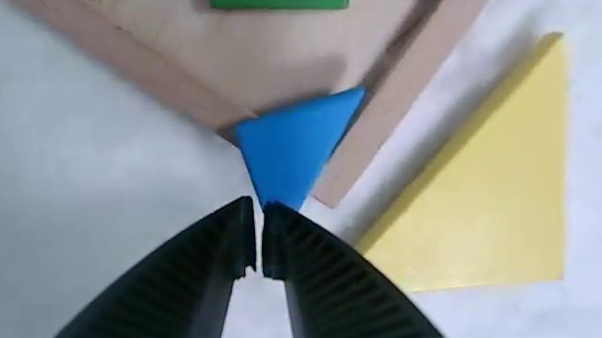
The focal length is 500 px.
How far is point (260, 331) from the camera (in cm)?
15.8
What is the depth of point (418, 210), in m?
0.138
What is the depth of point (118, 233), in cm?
15.2
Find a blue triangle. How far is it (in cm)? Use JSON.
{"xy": [287, 143], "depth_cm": 12.9}
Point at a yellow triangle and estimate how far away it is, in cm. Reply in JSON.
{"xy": [479, 220], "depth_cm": 13.8}
